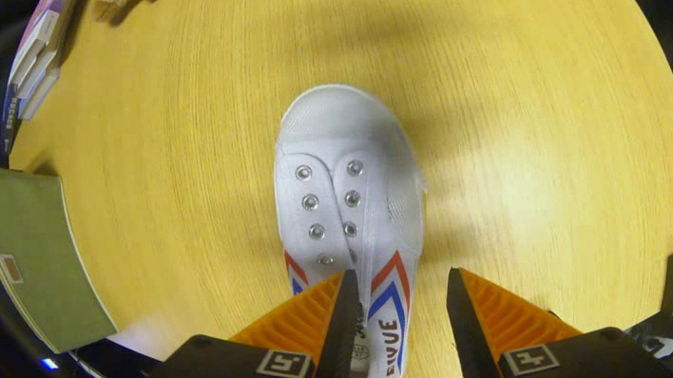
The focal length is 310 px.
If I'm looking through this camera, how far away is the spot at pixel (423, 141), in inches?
8
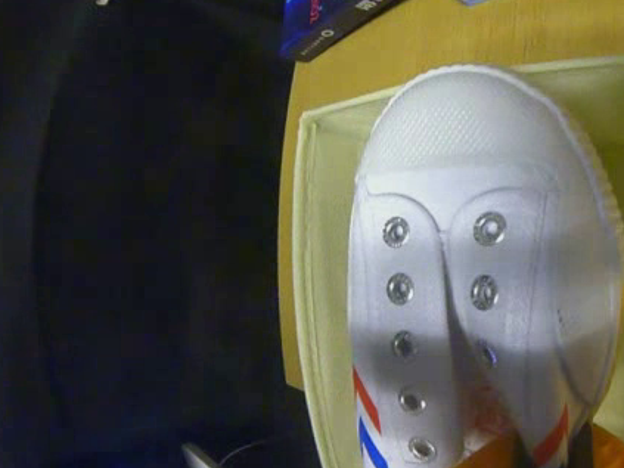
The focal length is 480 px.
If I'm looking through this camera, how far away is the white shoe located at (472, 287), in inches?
4
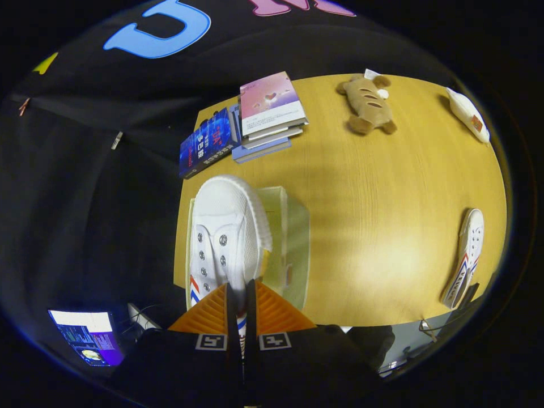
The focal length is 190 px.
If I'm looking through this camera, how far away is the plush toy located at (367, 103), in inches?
13
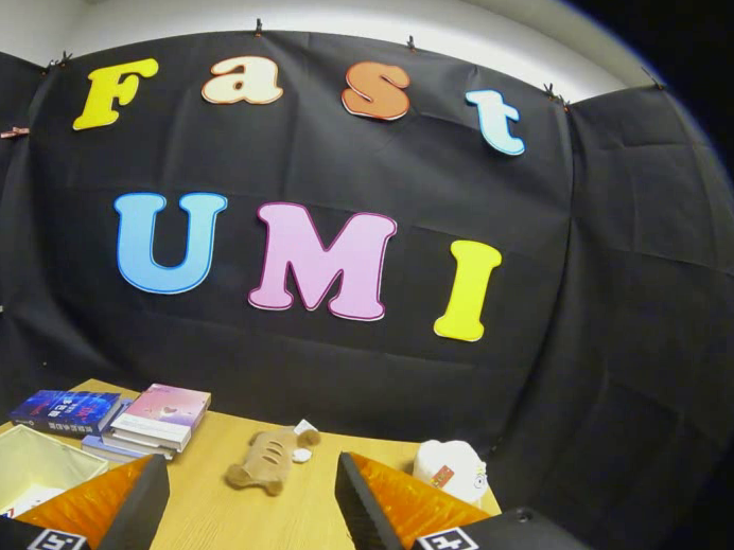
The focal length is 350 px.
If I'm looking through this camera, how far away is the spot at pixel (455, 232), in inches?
39
